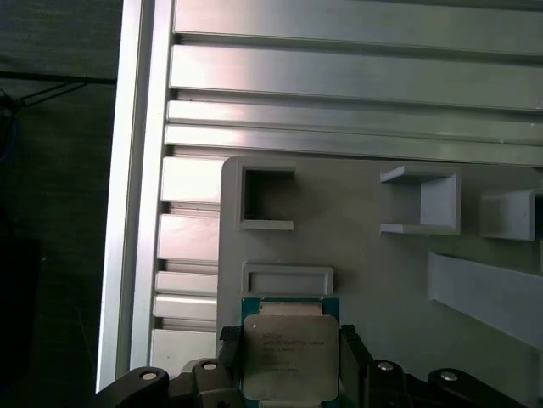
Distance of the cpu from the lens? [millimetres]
149 mm.
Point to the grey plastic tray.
(382,272)
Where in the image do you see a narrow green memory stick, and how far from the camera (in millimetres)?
No narrow green memory stick visible.
